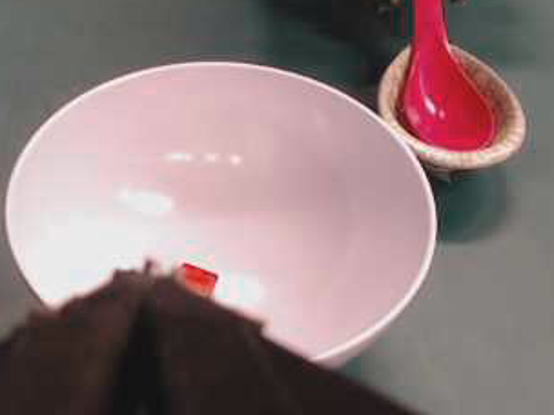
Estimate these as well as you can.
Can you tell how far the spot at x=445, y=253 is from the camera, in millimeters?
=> 332 mm
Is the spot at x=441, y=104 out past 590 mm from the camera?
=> no
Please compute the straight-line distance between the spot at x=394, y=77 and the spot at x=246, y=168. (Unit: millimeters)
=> 64 mm
